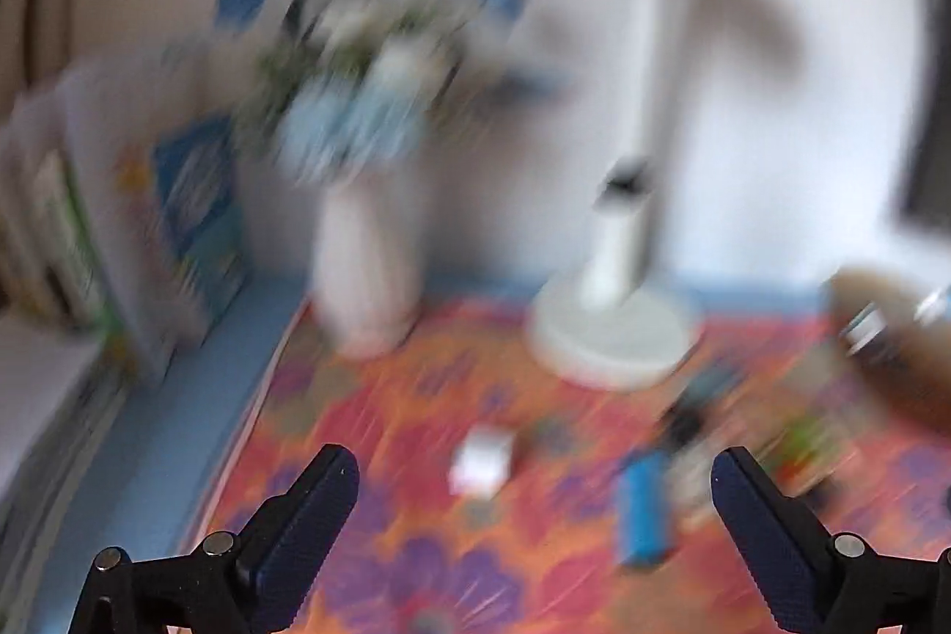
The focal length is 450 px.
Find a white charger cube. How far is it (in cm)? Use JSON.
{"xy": [481, 469], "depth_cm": 26.0}
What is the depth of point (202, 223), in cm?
35.9
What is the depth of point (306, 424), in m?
0.297
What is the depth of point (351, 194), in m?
0.298
